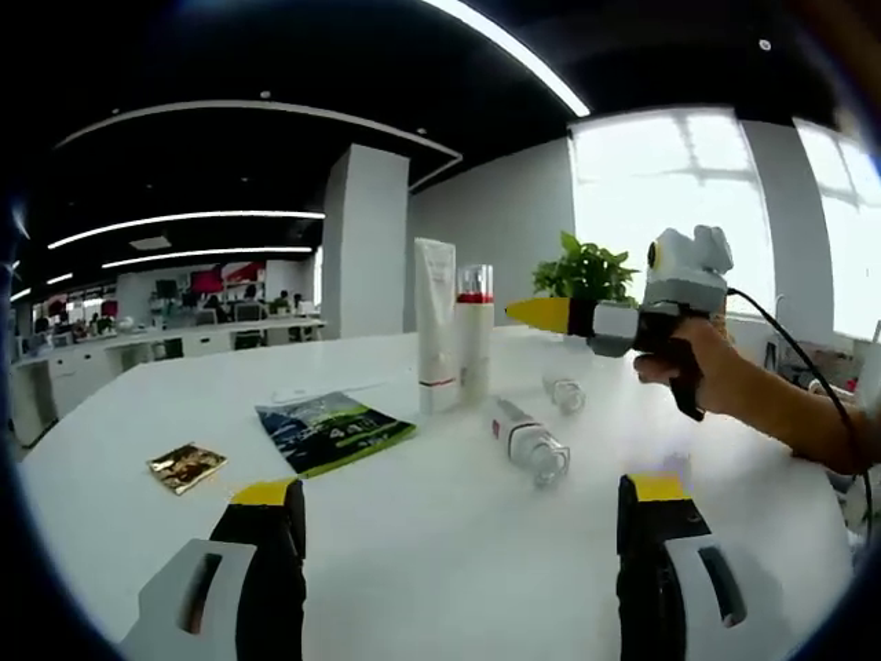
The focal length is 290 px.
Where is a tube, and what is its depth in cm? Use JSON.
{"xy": [435, 258], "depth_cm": 29.6}
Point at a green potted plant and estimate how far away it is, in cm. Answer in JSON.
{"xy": [588, 271], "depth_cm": 83.6}
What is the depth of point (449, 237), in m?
3.00
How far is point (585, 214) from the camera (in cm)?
208.2
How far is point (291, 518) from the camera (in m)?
0.07
